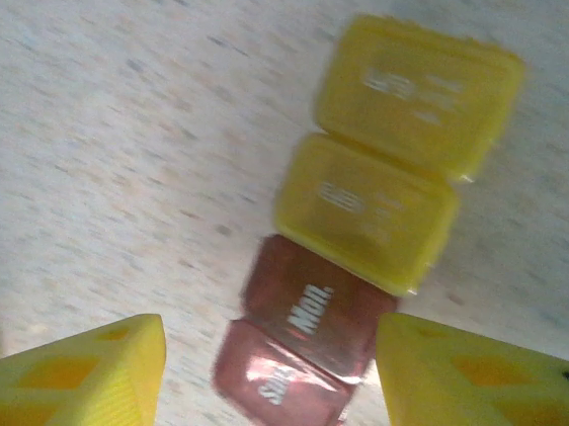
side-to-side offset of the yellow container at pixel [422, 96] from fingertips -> 34 millimeters right
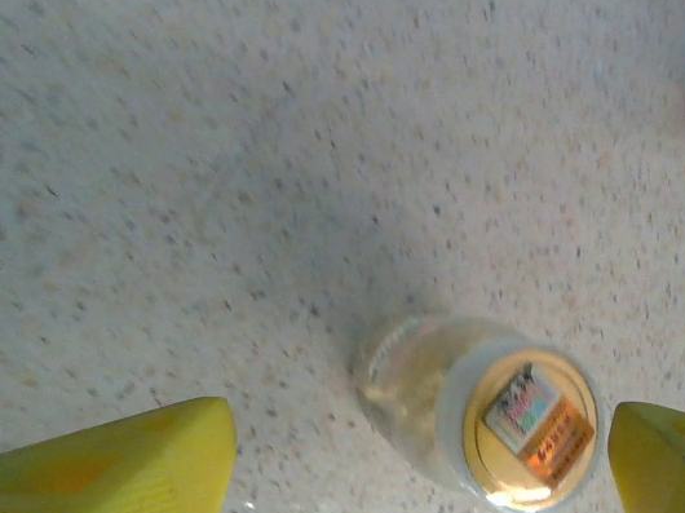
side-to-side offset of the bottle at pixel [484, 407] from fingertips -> 15 millimeters right
